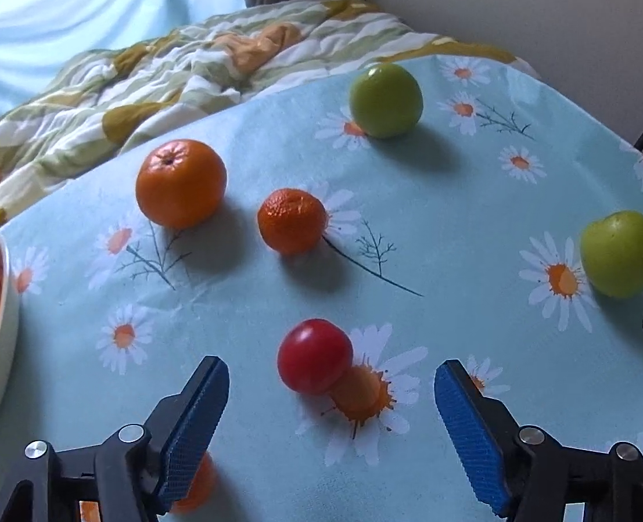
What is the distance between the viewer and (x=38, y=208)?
25.3 cm

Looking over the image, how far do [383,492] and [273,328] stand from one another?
9.5 centimetres

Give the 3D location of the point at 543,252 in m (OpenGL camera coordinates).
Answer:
(0.135, 0.006, -0.188)

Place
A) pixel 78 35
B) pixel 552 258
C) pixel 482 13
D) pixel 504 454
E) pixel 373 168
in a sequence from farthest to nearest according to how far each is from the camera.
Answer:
pixel 78 35, pixel 482 13, pixel 373 168, pixel 552 258, pixel 504 454

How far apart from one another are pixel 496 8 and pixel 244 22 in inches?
28.40

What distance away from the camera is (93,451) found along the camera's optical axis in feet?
0.213

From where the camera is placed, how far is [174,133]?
0.931 feet

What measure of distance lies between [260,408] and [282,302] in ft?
0.184

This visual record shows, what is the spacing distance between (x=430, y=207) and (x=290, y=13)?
3.252 feet

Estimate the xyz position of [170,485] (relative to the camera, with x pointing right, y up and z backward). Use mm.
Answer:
(-34, -49, -63)

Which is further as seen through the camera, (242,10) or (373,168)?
(242,10)

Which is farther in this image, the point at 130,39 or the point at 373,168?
the point at 130,39

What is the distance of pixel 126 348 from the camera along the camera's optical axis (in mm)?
174

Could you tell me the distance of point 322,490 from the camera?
131 mm

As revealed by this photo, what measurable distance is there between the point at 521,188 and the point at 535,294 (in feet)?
0.277

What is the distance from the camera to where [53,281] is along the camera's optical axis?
0.204 m

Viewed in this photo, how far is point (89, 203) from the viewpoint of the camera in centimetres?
24.5

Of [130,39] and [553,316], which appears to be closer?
[553,316]

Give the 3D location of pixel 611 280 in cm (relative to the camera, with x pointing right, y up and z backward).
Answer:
(15.5, -0.9, -14.6)

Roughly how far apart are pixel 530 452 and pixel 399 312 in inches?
4.51

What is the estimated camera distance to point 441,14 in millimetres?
820

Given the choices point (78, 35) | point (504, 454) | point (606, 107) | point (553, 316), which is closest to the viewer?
point (504, 454)

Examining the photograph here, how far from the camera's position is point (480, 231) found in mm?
199
